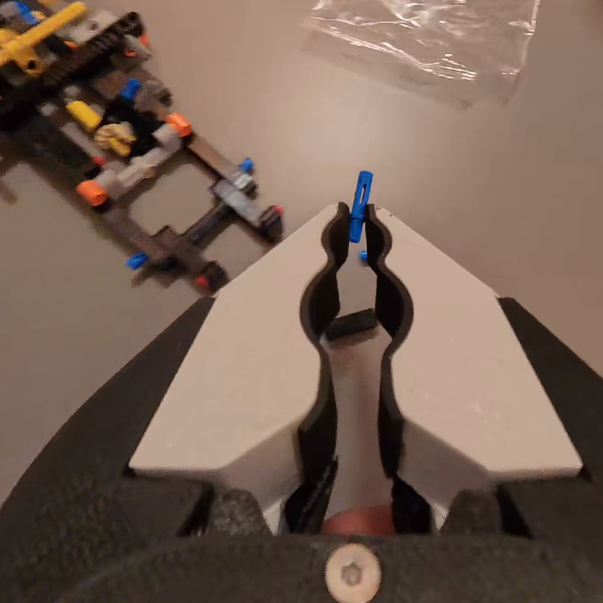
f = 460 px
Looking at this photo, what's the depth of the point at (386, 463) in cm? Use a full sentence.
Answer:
The depth of the point at (386, 463) is 8.2 centimeters.
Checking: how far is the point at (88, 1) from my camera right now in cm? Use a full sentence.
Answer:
The point at (88, 1) is at a depth of 24.3 centimeters.
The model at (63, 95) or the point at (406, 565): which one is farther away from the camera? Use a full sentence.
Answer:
Checking the model at (63, 95) against the point at (406, 565), the farther from the camera turns out to be the model at (63, 95).
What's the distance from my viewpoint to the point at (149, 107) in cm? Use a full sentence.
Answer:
The estimated depth of the point at (149, 107) from the camera is 21.7 centimeters.
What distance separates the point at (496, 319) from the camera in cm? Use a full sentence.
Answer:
From the viewpoint of this photo, the point at (496, 319) is 8.6 centimeters away.
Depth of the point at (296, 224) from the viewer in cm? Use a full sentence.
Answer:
The range from the camera to the point at (296, 224) is 21.4 centimeters.
